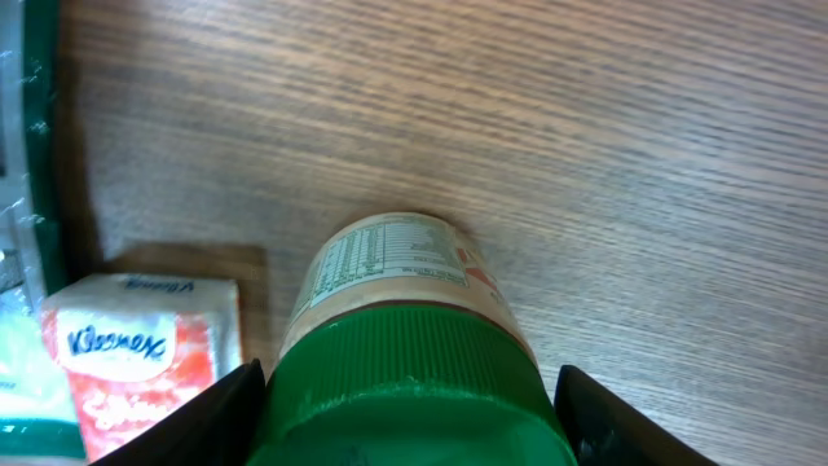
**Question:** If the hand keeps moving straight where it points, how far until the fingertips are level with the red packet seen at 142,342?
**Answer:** 3.1cm more.

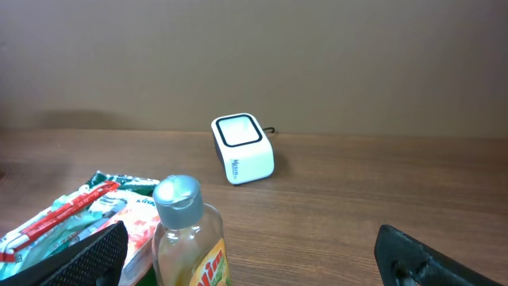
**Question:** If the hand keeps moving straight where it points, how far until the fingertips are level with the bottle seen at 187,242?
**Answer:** 5.8cm more.

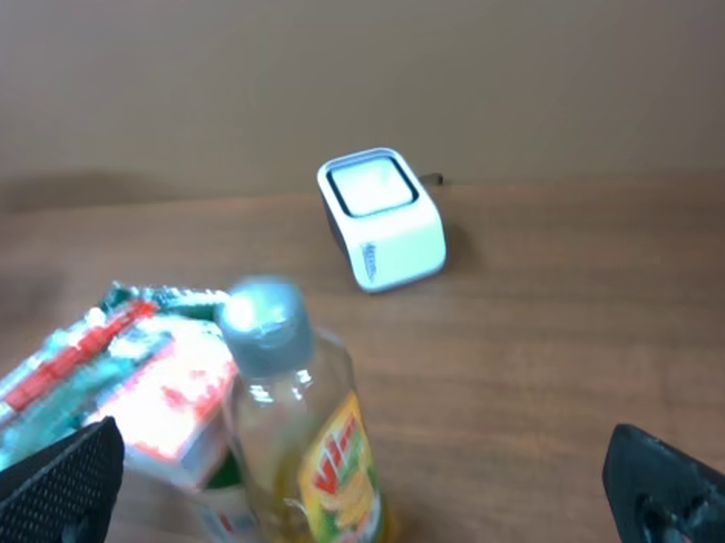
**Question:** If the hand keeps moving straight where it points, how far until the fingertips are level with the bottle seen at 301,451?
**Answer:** 6.9cm more.

